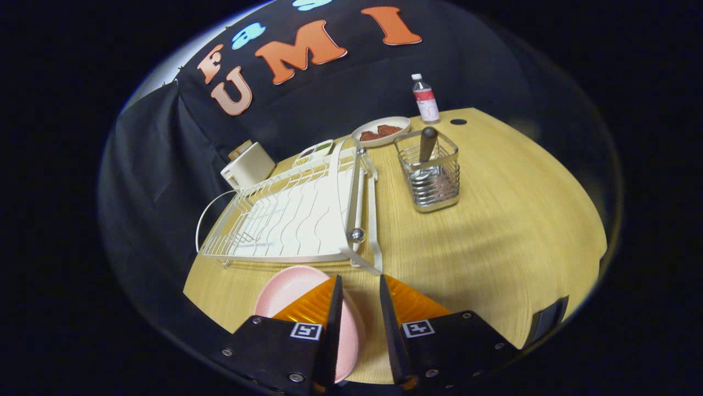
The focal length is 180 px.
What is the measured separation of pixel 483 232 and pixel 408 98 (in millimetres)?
594

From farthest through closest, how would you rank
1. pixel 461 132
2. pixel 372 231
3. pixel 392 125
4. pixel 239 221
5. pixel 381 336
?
pixel 392 125, pixel 239 221, pixel 461 132, pixel 372 231, pixel 381 336

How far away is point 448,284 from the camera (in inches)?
6.57

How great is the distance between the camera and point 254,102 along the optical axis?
0.598 meters

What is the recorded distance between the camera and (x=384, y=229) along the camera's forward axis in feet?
0.877

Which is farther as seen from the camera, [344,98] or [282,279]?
[344,98]

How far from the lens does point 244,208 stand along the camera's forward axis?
499 mm

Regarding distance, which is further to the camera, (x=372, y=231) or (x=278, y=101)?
(x=278, y=101)

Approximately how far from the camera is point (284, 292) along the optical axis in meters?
0.220

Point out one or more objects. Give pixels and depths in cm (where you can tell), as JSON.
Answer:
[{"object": "tabletop", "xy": [494, 231], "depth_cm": 18.4}, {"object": "basket", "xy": [431, 179]}]

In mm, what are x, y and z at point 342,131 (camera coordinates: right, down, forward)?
(-55, -348, 692)

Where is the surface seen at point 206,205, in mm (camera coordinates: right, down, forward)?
(-897, 8, 803)

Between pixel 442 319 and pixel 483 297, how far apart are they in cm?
12.4

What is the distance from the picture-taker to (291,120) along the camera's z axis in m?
0.675

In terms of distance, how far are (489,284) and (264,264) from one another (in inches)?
14.25

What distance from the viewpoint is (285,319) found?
0.258 feet

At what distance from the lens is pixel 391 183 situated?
1.123ft

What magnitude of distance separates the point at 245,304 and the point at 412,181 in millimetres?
372
